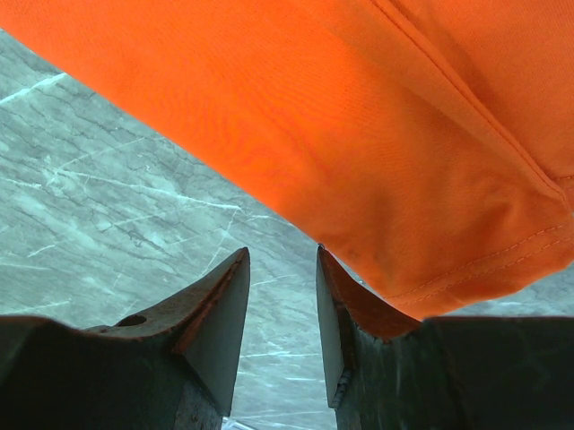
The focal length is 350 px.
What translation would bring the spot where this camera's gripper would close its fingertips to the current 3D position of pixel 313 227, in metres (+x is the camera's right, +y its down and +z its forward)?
(0.015, -0.011, 0.022)

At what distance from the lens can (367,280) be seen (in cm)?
17.8

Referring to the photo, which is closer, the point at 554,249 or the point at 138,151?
the point at 554,249

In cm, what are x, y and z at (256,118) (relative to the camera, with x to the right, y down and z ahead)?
(-1.5, -3.7, 13.9)

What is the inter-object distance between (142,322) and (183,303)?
0.02m

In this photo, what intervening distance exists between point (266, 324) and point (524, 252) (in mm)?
166

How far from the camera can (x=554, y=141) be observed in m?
0.13

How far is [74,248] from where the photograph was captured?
21.5cm

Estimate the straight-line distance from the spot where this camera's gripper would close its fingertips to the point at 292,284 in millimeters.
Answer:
67

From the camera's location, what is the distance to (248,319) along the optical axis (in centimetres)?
24.6

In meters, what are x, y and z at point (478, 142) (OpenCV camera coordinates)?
(0.068, -0.026, 0.130)

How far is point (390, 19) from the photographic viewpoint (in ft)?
0.35

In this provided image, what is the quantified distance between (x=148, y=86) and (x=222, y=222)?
2.94 inches

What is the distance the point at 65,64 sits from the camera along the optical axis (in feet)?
0.43

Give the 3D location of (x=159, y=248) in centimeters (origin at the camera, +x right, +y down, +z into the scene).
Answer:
(-7.8, 2.1, 20.5)

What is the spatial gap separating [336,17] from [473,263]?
115 mm

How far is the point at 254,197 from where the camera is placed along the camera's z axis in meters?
0.17

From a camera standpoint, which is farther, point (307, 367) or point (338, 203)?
point (307, 367)

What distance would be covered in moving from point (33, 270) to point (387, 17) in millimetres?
265

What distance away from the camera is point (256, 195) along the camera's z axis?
0.17 metres

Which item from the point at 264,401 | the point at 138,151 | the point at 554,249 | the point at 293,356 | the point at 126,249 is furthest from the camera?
the point at 264,401

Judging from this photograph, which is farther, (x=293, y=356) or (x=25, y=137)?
(x=293, y=356)

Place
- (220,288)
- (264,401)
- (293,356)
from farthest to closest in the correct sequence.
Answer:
(264,401)
(293,356)
(220,288)

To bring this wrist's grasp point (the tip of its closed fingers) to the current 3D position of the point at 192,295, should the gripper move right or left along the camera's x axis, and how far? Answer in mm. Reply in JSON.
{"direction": "left", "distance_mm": 22}

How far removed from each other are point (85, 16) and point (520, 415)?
6.03 inches

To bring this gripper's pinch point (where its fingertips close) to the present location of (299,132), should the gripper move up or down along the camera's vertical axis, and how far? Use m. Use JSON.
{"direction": "up", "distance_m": 0.051}

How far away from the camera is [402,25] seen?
107 millimetres
